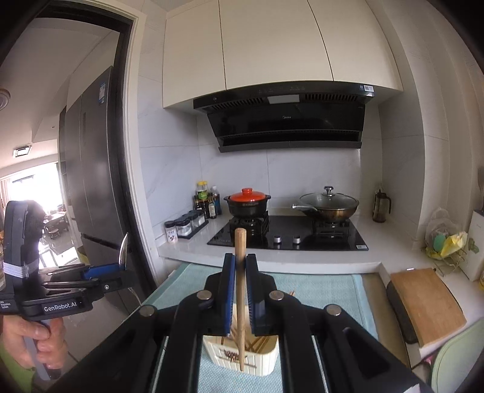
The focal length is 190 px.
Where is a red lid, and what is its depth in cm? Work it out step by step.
Position in the image: (247, 195)
Edges: (232, 194), (265, 194)
Apparent size = 265 − 232 = 33 px
Physical size ≈ 17.7 cm
Depth = focal length × physical size / apparent size = 190 × 17.7 / 33 = 101.9 cm
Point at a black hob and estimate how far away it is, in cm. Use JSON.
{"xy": [306, 236], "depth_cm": 86.9}
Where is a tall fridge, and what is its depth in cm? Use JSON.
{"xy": [93, 184], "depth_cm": 88.4}
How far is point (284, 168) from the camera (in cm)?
115.4
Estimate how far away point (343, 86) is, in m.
0.591
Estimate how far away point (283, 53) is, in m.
0.612
